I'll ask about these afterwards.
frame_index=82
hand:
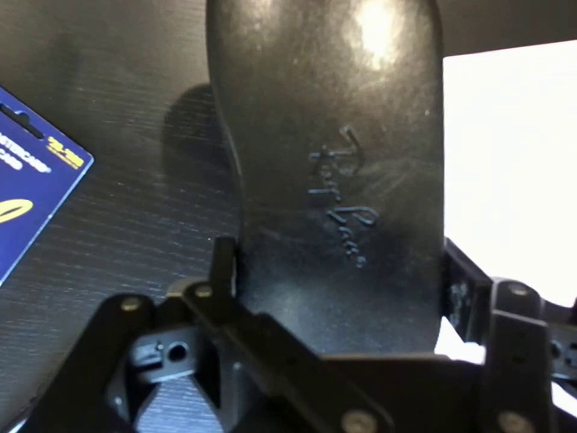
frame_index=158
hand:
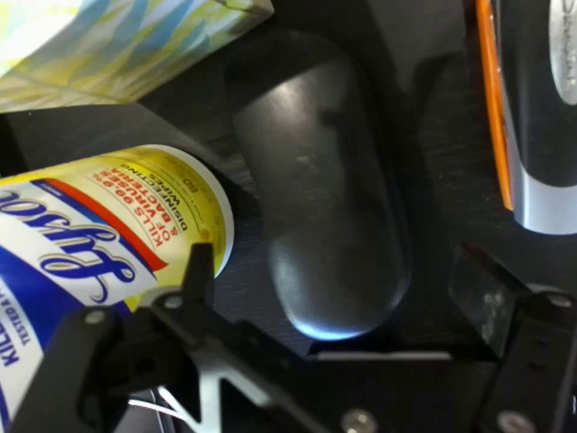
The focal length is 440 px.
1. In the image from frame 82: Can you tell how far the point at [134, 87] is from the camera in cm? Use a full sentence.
The distance between the lens and the point at [134, 87] is 26.5 centimetres.
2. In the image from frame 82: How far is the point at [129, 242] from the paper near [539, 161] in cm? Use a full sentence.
Between the point at [129, 242] and the paper near [539, 161], the distance is 29.0 centimetres.
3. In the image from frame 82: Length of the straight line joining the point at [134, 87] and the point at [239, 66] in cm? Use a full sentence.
In the real scene, the point at [134, 87] and the point at [239, 66] are separated by 15.7 centimetres, point to point.
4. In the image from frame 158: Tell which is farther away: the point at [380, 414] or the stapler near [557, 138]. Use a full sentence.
Looking at the point at [380, 414] and the stapler near [557, 138], the one further back is the stapler near [557, 138].
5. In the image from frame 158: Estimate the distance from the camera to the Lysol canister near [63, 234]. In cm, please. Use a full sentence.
Measured from the camera, the Lysol canister near [63, 234] is 16.2 centimetres away.
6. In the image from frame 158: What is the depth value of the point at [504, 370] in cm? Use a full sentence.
Measured from the camera, the point at [504, 370] is 8.6 centimetres away.
